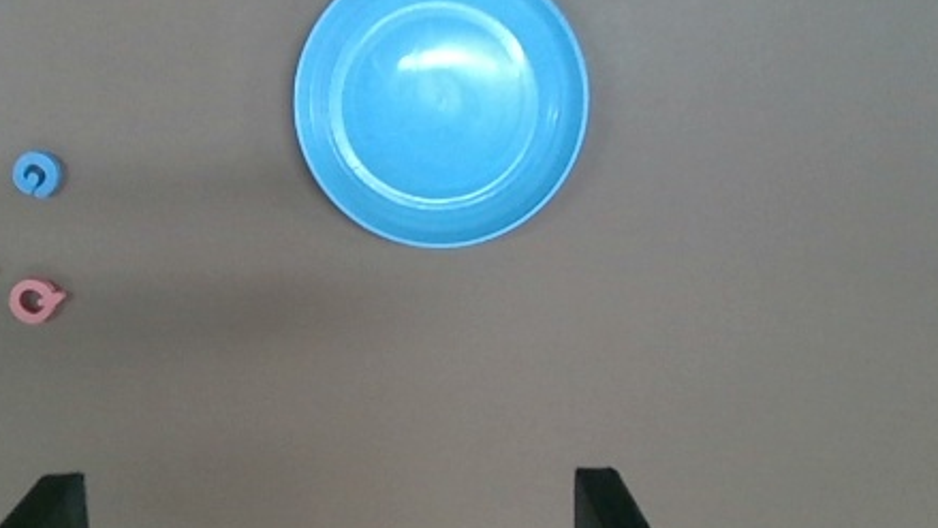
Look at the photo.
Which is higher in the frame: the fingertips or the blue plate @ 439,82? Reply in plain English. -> The blue plate @ 439,82 is higher in the frame.
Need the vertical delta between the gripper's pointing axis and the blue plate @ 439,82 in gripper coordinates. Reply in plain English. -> You need 8.1 cm up.
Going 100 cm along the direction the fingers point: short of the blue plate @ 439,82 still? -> No
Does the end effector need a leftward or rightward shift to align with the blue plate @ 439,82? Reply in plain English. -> Hmm, right.
